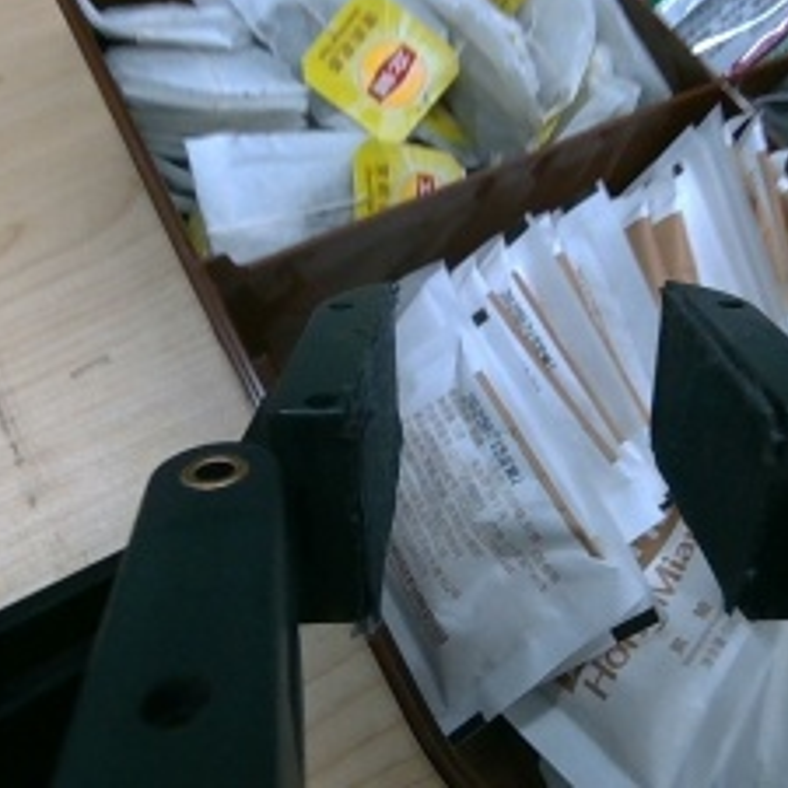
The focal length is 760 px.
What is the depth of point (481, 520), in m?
0.14
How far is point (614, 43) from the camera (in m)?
0.18
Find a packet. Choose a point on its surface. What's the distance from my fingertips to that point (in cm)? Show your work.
Where the fingertips would meet: at (510, 335), depth ≈ 10.8 cm
Packet: at (271, 180), depth ≈ 16.2 cm
Ahead = object depth - fingertip depth = 16.2 - 10.8 = 5.4 cm
Right of the fingertips ≈ -4.8 cm
Down from the fingertips ≈ -3.5 cm
Total distance = √(ahead² + right² + down²) = √(5.4² + (-4.8)² + (-3.5)²) = 8.0 cm
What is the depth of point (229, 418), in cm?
18.4
